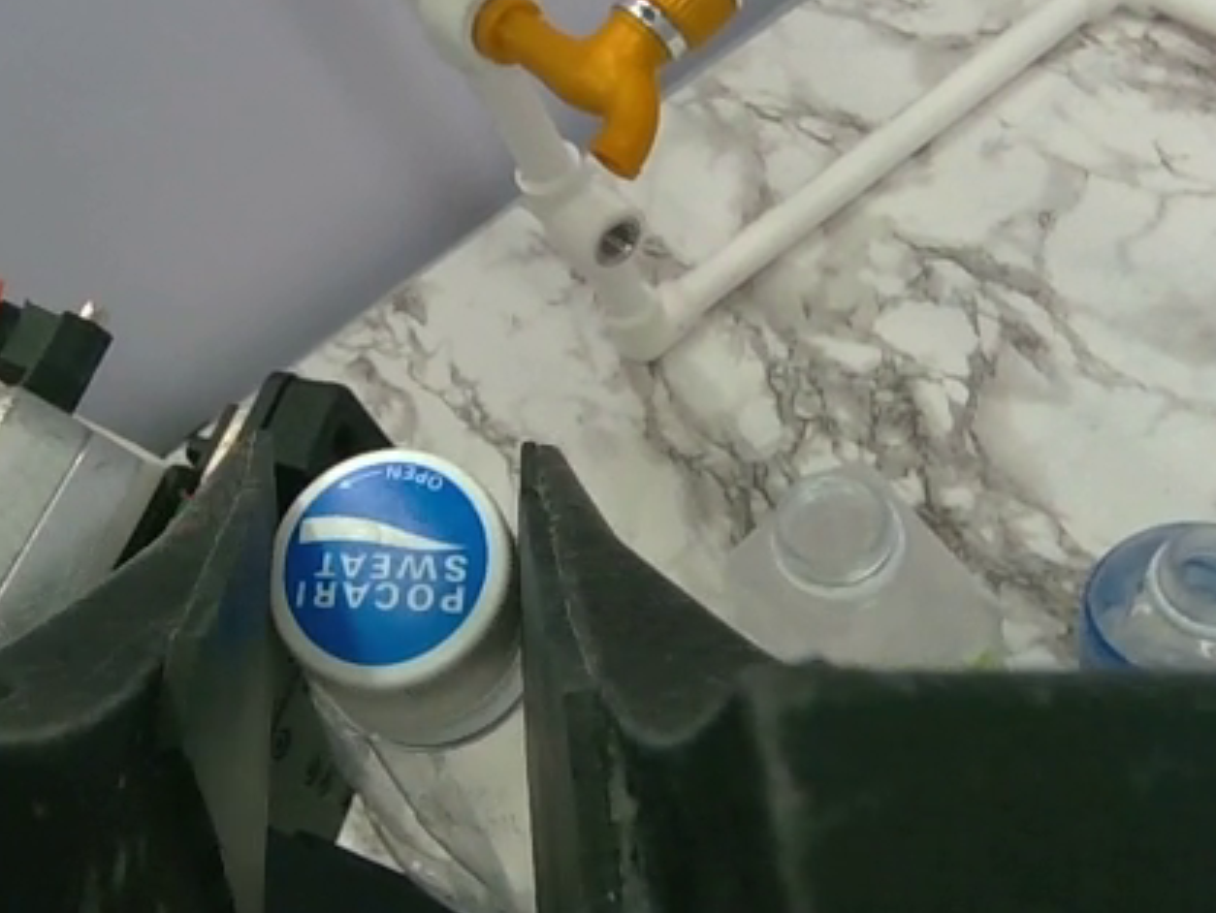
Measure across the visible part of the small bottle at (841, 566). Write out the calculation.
Actual span ~ 7.7 cm
Edges: (728, 566), (961, 566)
Apparent span = 961 - 728 = 233 px
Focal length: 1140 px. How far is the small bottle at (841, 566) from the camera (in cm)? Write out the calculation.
Distance from the camera = focal length * actual span / apparent span = 1140 * 7.7 / 233 = 37.7 cm
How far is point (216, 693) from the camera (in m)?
0.078
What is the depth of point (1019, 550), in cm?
54.4
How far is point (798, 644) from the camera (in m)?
0.382
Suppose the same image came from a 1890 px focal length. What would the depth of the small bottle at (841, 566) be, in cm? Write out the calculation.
Distance from the camera = focal length * actual span / apparent span = 1890 * 7.7 / 233 = 62.5 cm
